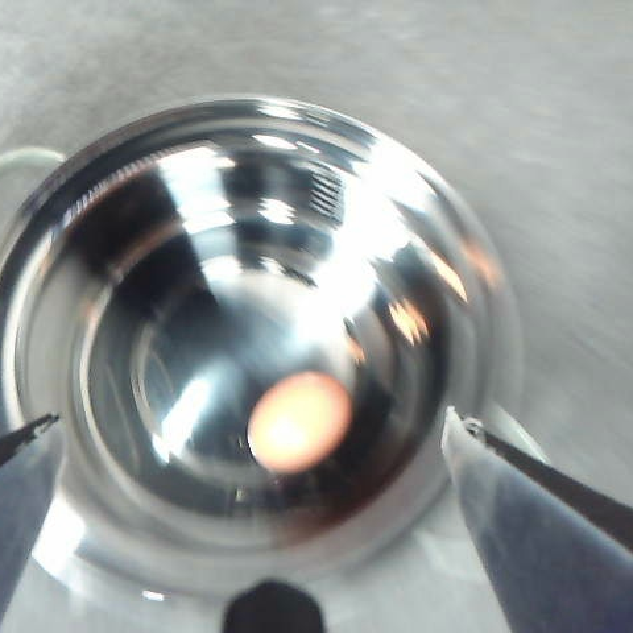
Before I do anything, I need to know how wide the egg is.
A. 0.139 m
B. 0.015 m
C. 0.066 m
D. 0.032 m
-> C
Which object, the pot or the egg, has more distance to the camera?
A. the pot
B. the egg
-> B
